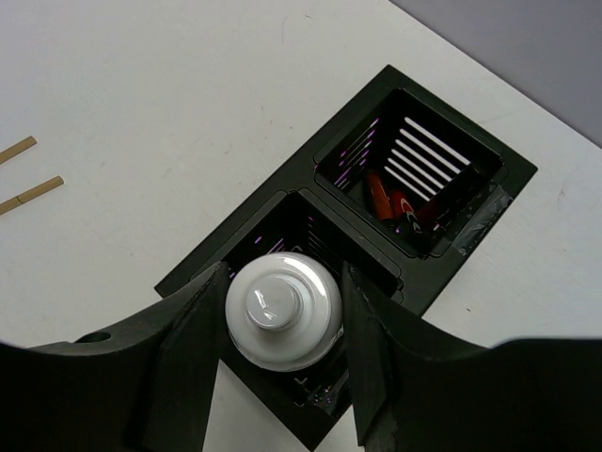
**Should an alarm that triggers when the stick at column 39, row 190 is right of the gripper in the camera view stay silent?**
yes

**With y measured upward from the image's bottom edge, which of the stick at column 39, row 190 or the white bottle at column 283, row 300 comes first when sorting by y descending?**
the stick

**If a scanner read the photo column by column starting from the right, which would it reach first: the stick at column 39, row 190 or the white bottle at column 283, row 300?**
the white bottle

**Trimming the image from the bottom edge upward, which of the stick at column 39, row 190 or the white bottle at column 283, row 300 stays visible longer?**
the stick

